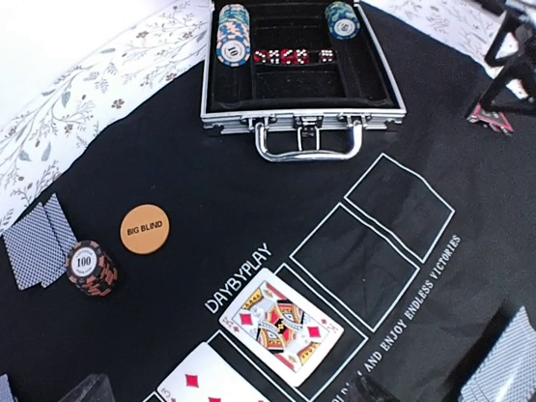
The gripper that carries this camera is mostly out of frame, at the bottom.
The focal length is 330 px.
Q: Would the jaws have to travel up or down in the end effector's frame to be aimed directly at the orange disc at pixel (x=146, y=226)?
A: down
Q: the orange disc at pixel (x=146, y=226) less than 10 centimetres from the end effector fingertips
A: no
